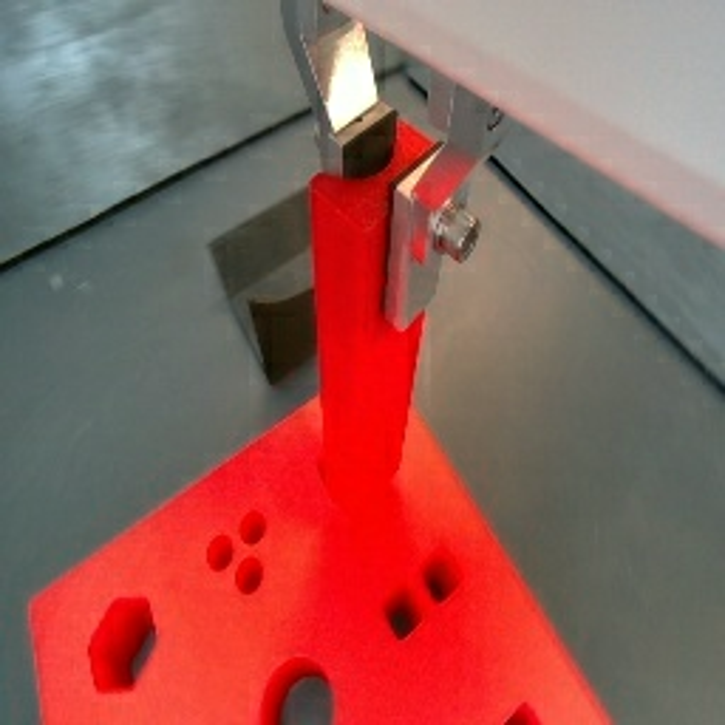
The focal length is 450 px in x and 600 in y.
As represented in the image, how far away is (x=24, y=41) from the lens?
0.40m

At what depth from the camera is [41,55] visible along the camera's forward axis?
404 mm

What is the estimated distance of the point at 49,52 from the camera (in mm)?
406

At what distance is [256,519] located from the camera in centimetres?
25.8

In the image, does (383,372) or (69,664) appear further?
(69,664)

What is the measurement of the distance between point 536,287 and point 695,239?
0.391 feet

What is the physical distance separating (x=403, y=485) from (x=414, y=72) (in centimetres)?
42.3

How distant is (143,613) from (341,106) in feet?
0.77

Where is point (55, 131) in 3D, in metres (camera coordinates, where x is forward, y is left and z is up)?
(0.418, 0.285, 0.167)

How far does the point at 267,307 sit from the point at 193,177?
0.768 feet

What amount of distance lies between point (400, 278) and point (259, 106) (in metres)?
0.42

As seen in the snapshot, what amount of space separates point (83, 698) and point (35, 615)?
0.152 feet

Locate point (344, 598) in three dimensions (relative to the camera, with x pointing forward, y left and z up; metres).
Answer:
(0.232, 0.005, -0.092)

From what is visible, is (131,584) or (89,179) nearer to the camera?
(131,584)

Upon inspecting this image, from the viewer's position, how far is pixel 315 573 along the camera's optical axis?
23.8cm

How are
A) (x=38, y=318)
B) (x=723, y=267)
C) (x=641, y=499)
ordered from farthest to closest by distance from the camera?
1. (x=38, y=318)
2. (x=723, y=267)
3. (x=641, y=499)

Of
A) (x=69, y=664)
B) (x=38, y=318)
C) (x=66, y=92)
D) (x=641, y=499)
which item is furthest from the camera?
(x=66, y=92)

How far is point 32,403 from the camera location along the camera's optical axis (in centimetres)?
35.1

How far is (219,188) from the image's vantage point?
0.46 meters

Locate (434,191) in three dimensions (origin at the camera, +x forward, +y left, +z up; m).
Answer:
(0.110, -0.020, 0.032)

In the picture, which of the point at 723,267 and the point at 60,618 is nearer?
the point at 60,618

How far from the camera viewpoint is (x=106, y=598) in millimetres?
235

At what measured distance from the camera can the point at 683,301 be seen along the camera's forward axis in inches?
13.73
